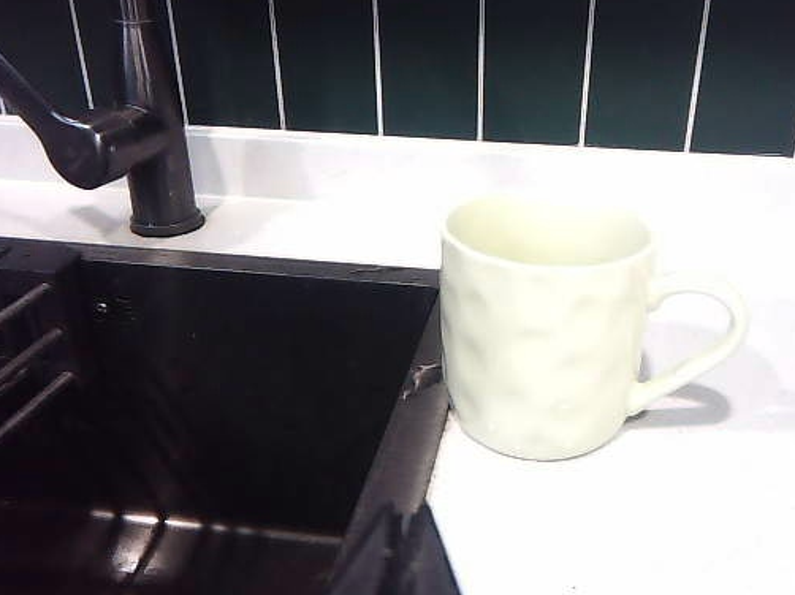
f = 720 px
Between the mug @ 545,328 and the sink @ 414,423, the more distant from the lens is the sink.
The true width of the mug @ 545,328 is 0.122 meters.
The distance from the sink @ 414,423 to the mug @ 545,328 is 0.085 meters.
